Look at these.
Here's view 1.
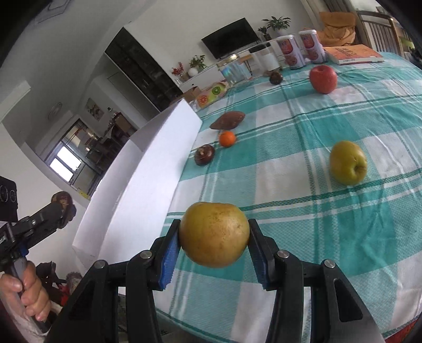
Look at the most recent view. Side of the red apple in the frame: right.
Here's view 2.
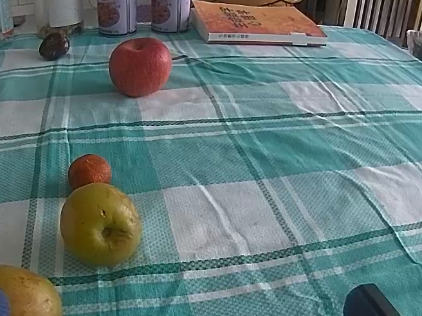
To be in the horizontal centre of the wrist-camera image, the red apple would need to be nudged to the right.
